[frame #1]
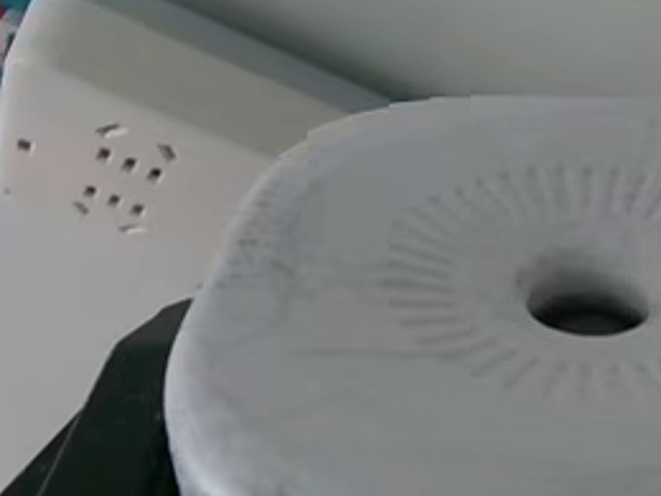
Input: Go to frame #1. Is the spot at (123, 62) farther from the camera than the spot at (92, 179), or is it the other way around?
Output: The spot at (92, 179)
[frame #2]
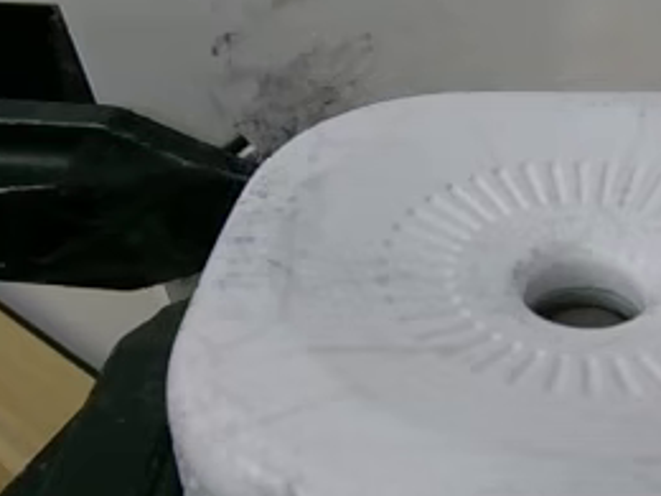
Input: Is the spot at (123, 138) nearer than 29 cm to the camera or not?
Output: Yep
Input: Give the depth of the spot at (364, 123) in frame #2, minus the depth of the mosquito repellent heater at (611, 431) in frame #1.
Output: 3.1 cm
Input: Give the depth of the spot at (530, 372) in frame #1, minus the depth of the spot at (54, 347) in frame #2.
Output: -45.5 cm
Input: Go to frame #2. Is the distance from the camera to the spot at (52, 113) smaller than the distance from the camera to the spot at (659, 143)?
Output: Nope
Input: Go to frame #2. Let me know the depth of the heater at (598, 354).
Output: Approximately 6.5 cm
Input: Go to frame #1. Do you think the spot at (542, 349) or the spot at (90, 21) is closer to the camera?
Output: The spot at (542, 349)
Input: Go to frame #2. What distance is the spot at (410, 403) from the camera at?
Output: Approximately 6.1 cm
